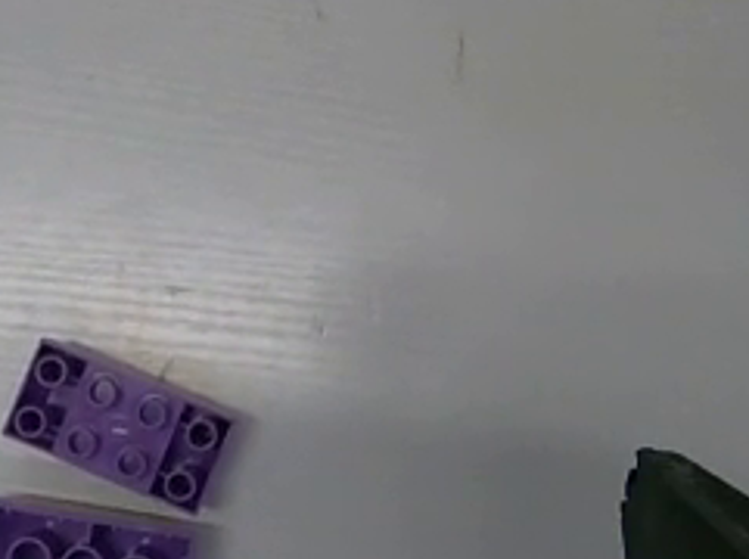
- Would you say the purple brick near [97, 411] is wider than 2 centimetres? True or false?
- True.
